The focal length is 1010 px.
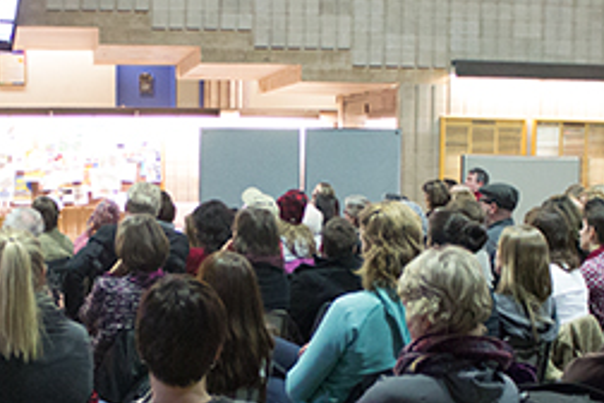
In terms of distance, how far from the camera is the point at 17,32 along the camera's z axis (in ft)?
44.0

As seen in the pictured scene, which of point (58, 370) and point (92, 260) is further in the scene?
point (92, 260)

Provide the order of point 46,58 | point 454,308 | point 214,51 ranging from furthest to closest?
point 46,58 → point 214,51 → point 454,308

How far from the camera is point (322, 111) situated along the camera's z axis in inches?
731

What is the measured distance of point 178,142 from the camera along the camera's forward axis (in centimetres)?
1537

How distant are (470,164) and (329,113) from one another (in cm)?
526

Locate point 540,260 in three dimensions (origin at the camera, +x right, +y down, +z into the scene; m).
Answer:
(0.99, 0.25, 4.28)

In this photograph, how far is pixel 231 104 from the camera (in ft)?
64.9

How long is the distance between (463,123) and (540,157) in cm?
111

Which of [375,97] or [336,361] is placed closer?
[336,361]

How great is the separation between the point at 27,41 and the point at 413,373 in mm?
12348

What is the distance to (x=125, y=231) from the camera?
14.4 ft

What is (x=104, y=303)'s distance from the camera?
4.29 meters

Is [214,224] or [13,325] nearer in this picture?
[13,325]

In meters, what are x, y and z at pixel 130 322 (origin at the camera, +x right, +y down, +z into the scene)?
(-0.73, 0.51, 4.23)

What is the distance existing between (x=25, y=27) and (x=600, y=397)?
36.7ft

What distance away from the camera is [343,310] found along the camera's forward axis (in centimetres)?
354

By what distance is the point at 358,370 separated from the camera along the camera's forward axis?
353cm

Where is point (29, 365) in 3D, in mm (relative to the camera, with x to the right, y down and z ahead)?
(-897, 539, 3262)

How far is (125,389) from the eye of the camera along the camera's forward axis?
4132 millimetres

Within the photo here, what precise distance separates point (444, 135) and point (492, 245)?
7008mm

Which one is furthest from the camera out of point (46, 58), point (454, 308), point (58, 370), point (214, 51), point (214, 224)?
point (46, 58)

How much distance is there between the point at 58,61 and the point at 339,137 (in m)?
9.25
